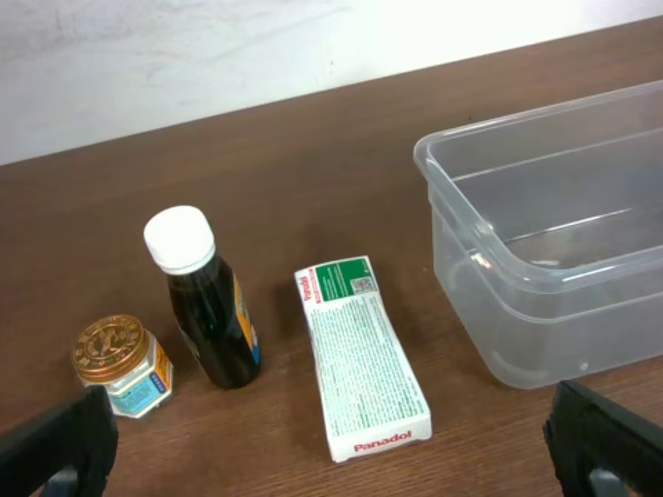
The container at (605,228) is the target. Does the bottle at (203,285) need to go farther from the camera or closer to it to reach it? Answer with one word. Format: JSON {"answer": "farther"}
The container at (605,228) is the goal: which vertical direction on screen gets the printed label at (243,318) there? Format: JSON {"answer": "up"}
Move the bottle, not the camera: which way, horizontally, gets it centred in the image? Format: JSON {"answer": "right"}
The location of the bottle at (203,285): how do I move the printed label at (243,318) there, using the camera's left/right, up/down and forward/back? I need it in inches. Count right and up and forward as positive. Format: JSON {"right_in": -0.5, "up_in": 0.8, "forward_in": -1.2}
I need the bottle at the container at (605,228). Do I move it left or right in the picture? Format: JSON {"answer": "right"}
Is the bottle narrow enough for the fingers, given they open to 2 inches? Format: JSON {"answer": true}
